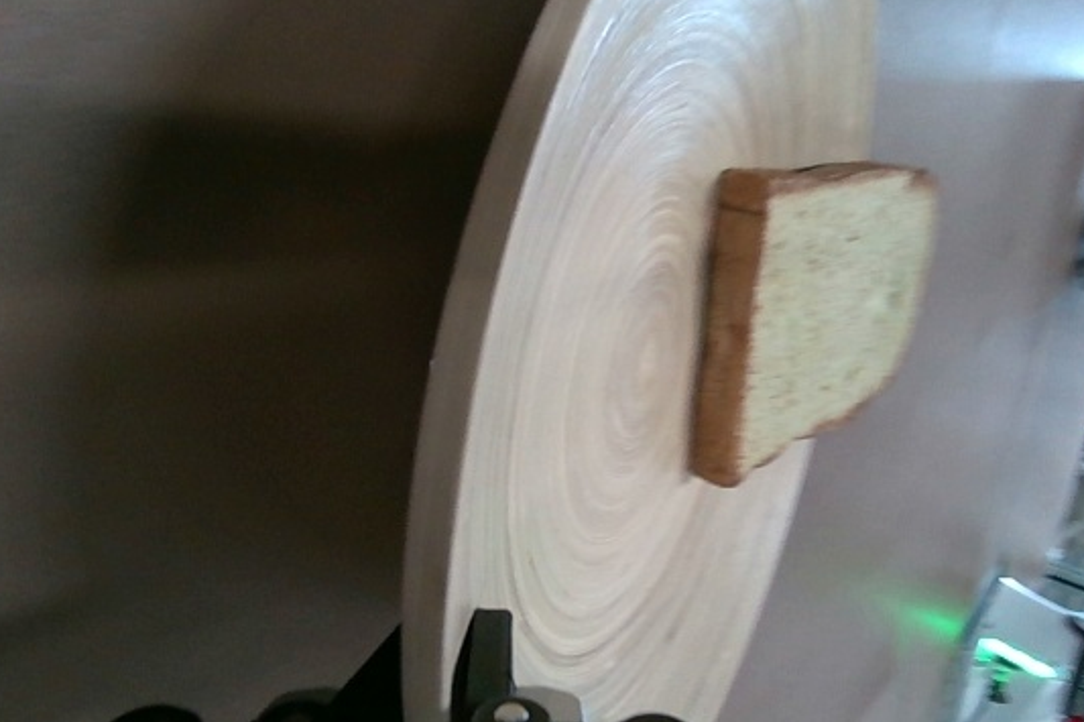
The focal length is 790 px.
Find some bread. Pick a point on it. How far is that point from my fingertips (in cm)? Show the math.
Where the fingertips would meet: pixel (449, 656), depth ≈ 16.4 cm
Bread: pixel (820, 259), depth ≈ 25.4 cm
Forward = object depth - fingertip depth = 25.4 - 16.4 = 9.0 cm
Right of the fingertips ≈ 11.5 cm
Down from the fingertips ≈ -9.4 cm
Straight-line distance = √(forward² + right² + down²) = √(9.0² + 11.5² + (-9.4)²) = 17.4 cm
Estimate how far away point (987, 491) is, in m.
0.889
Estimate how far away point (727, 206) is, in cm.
23.3
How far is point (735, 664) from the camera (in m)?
0.311
